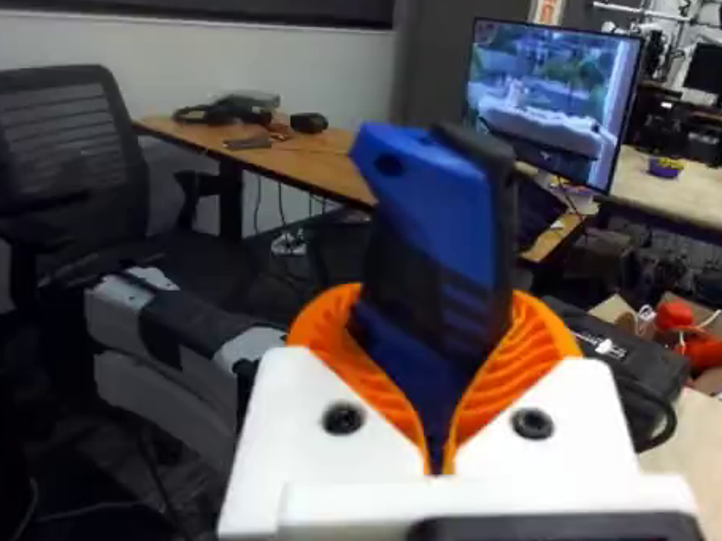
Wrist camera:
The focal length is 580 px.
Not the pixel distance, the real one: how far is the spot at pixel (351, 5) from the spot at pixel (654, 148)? roughly 157 centimeters
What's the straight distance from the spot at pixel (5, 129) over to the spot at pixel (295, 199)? Approximately 154 centimeters.
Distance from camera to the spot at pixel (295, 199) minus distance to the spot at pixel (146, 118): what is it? Roughly 87 centimeters farther from the camera.
